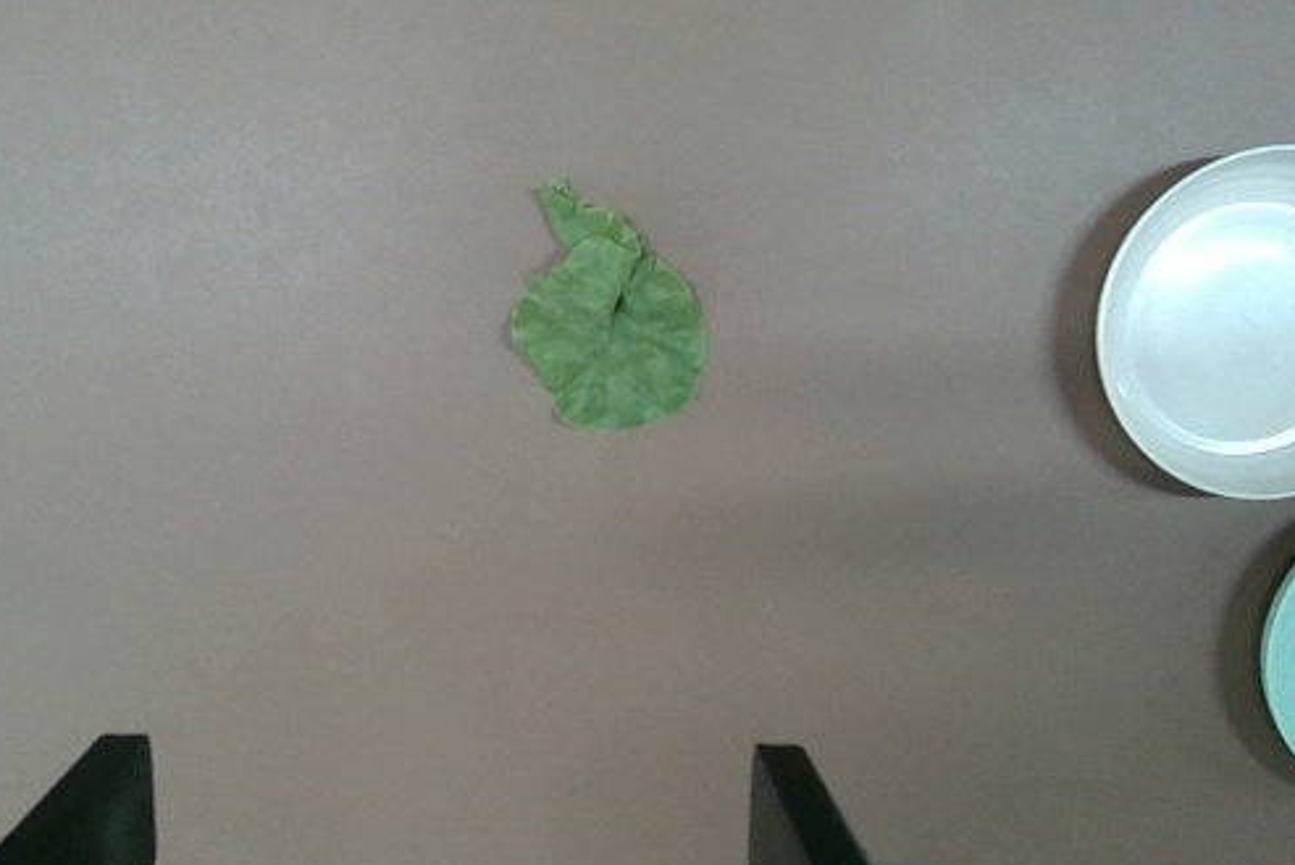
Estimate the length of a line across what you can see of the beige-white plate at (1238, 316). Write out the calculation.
Physical span ~ 18.9 cm
Edge pixels: (1222, 159), (1222, 495)
Apparent span = 495 - 159 = 336 px
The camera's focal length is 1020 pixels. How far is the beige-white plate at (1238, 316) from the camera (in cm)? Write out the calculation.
Depth = focal length * physical span / apparent span = 1020 * 18.9 / 336 = 57.4 cm
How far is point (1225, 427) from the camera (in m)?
0.583
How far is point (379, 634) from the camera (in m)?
0.619
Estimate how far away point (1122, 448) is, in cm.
59.7
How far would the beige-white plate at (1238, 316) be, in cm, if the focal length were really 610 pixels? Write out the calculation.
Depth = focal length * physical span / apparent span = 610 * 18.9 / 336 = 34.3 cm
